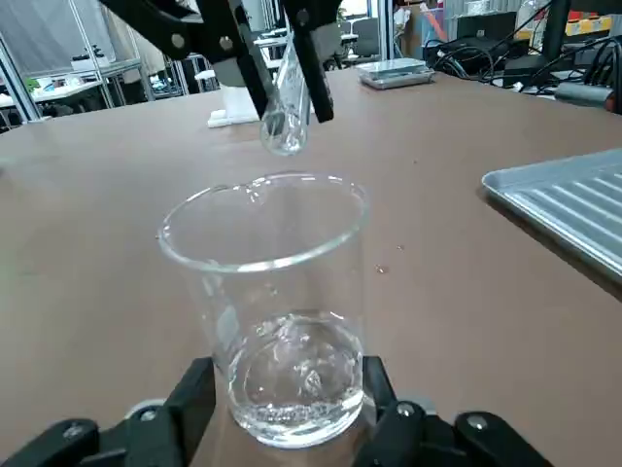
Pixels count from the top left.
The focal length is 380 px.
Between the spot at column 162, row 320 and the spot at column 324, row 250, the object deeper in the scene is the spot at column 162, row 320.
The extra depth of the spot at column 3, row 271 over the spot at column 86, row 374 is one hundred nineteen millimetres.
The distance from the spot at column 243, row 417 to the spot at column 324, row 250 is eighty-four millimetres.
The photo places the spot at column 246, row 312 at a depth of one hundred eighty millimetres.
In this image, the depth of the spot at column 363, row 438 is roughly one hundred sixty millimetres.
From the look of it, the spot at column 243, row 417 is one hundred seventy millimetres from the camera.
